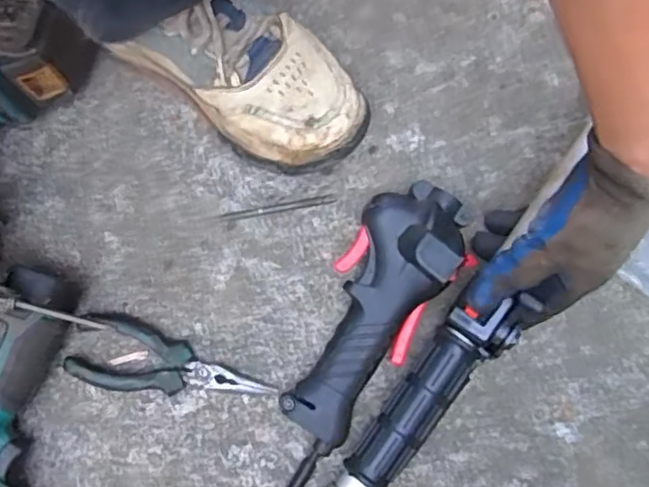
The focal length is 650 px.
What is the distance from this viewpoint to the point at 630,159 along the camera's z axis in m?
0.373

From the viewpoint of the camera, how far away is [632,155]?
0.370 metres

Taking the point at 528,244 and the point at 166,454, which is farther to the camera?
the point at 166,454

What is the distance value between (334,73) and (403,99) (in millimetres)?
94

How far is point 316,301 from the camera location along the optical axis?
52.2 cm

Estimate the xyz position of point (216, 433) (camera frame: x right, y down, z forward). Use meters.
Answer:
(-0.082, 0.144, 0.495)

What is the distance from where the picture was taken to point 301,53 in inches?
19.34

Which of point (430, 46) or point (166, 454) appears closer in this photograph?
point (166, 454)

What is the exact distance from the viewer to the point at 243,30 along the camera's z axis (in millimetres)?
474

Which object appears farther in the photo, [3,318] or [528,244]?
[3,318]

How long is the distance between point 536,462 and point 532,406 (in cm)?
4.2

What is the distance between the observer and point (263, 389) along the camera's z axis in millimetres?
501

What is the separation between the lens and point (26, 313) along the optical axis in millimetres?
460

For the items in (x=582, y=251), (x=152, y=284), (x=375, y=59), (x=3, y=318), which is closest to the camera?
(x=582, y=251)

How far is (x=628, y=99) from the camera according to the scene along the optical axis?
352 millimetres

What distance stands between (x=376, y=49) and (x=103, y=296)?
31.0 centimetres

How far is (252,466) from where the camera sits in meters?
0.491

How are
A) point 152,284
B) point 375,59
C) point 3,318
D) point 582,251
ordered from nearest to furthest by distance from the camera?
1. point 582,251
2. point 3,318
3. point 152,284
4. point 375,59

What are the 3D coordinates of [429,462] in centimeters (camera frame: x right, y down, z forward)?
(8.0, 16.7, 50.0)

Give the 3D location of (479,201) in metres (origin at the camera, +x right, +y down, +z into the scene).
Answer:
(0.129, -0.035, 0.548)

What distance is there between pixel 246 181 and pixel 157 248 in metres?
0.090

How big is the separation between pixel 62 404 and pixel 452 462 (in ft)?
0.986

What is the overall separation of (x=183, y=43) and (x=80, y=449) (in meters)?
0.310
